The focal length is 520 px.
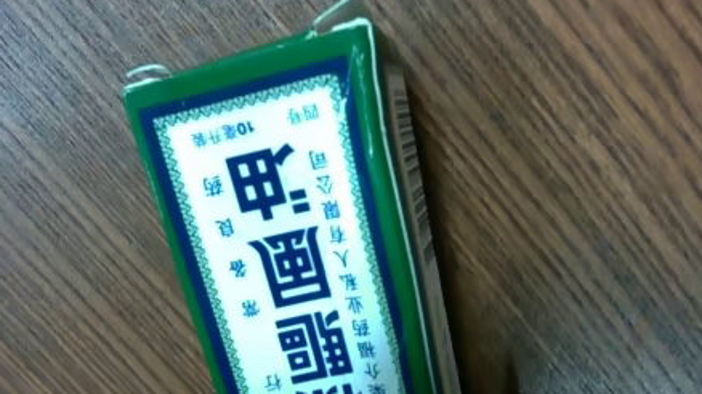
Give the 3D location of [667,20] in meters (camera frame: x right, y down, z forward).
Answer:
(0.049, -0.028, 0.080)

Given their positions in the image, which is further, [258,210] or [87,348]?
[87,348]

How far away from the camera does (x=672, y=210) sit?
0.276 feet

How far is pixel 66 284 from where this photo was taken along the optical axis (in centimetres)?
10.1

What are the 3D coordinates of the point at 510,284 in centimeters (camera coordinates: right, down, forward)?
(2.8, 1.5, 8.9)

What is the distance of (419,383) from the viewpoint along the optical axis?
0.071 meters

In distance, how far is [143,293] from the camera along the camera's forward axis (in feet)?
0.326

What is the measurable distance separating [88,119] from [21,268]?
33mm

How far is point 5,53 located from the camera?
3.75 inches

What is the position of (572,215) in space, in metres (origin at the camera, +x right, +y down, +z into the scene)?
(0.038, 0.003, 0.086)

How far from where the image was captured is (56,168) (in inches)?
3.84

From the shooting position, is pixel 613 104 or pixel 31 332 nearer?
pixel 613 104

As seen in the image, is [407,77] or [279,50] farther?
[407,77]

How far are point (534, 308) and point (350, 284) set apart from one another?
39 mm

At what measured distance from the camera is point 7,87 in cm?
9.6

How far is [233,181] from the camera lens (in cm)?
6.8

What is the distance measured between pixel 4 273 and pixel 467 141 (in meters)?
0.092

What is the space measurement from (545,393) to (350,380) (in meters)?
0.042

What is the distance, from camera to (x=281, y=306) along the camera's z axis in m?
0.071

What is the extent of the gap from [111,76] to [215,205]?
0.134ft

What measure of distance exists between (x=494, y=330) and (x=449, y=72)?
4.6cm
